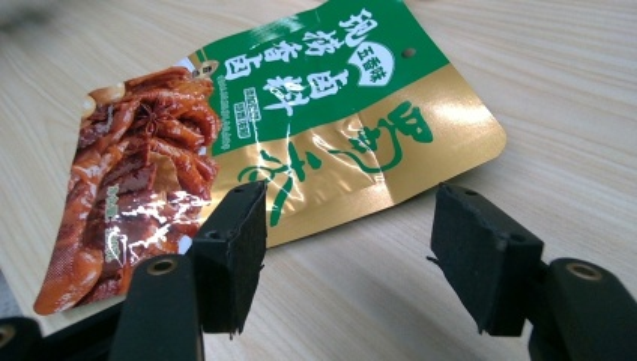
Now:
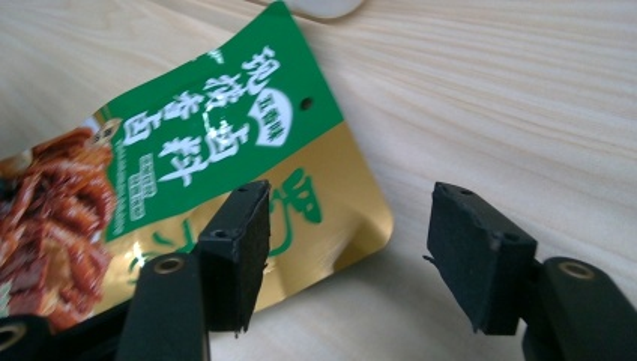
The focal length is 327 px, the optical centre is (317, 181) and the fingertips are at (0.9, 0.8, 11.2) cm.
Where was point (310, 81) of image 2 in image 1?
[411, 36]
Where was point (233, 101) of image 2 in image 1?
[331, 52]
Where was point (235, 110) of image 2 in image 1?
[333, 59]
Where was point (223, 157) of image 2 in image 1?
[323, 95]
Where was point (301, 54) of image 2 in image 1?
[400, 15]
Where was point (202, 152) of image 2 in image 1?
[303, 90]
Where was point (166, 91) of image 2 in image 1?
[262, 40]
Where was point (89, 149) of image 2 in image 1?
[190, 81]
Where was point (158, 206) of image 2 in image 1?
[264, 129]
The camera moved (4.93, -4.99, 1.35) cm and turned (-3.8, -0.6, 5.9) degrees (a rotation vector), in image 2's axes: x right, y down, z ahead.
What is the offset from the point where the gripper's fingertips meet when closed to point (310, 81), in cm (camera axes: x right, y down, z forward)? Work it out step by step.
In image 1: (411, 36)
Lens distortion: small
Corrected for the turn = (411, 36) rotated by (3.8, 0.6, -5.9) degrees = (401, -1)
Disparity in x = 401 - 310 = 91 px
Pixels from centre = 401 - 317 = 84 px
Depth = (focal length × move right - pixels from centre × move ahead) / disparity = (327 × 4.93 - 84 × 1.35) / 91 = (1612.11 - 113.4) / 91 = 1498.71 / 91 = 16.5 cm
Right of the camera = (x - centre x) × depth / focal length = (310 - 317) × 16.5 / 327 = -0.4 cm
Down from the camera = (y - centre y) × depth / focal length = (81 - 181) × 16.5 / 327 = -5.0 cm
From the fingertips = (right, down, depth) - fingertips = (-0.4, -5.0, 16.5) - (0.9, 0.8, 11.2) = (-1.3, -5.8, 5.3) cm
Between the fingers? no
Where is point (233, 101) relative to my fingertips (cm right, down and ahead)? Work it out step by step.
In image 1: (331, 52)
Lens distortion: small
Corrected for the turn = (331, 52) rotated by (3.8, 0.6, -5.9) degrees = (320, 25)
Disparity in x = 320 - 233 = 87 px
Pixels from centre = 320 - 317 = 3 px
Depth = (focal length × move right - pixels from centre × move ahead) / disparity = (327 × 4.93 - 3 × 1.35) / 87 = (1612.11 - 4.05) / 87 = 1608.06 / 87 = 18.5 cm
Right of the camera = (x - centre x) × depth / focal length = (233 - 317) × 18.5 / 327 = -4.8 cm
Down from the camera = (y - centre y) × depth / focal length = (101 - 181) × 18.5 / 327 = -4.5 cm
From the fingertips = (right, down, depth) - fingertips = (-4.8, -4.5, 18.5) - (0.9, 0.8, 11.2) = (-5.7, -5.3, 7.3) cm
Between the fingers? no
